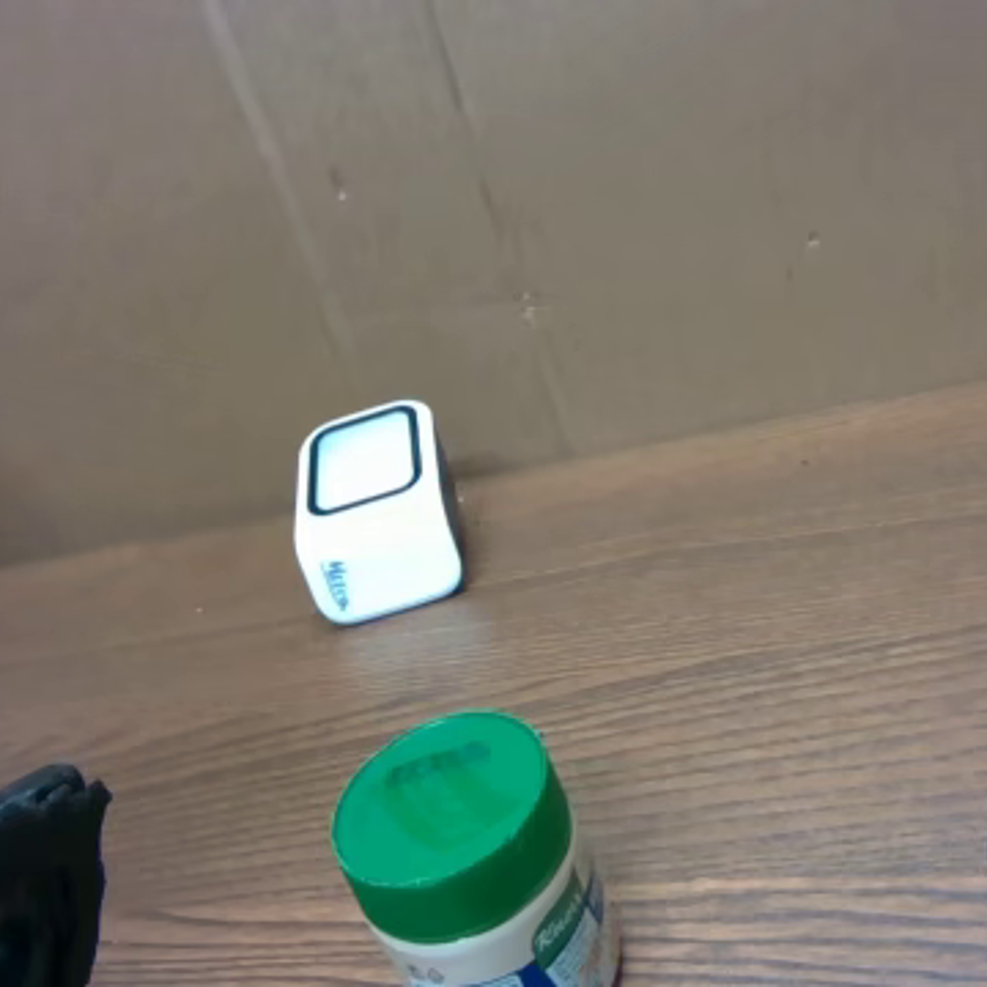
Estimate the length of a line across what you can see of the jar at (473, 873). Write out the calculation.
Real size ≈ 6.1 cm
Edge pixels: (369, 919), (578, 828)
Size in pixels = √((578 - 369)² + (919 - 828)²) = 228 px
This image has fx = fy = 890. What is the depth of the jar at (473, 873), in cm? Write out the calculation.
Depth = focal length × real size / size in pixels = 890 × 6.1 / 228 = 23.8 cm
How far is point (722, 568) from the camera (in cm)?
47.3
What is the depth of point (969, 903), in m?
0.268
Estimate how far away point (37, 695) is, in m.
0.563
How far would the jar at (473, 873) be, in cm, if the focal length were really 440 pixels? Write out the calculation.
Depth = focal length × real size / size in pixels = 440 × 6.1 / 228 = 11.8 cm
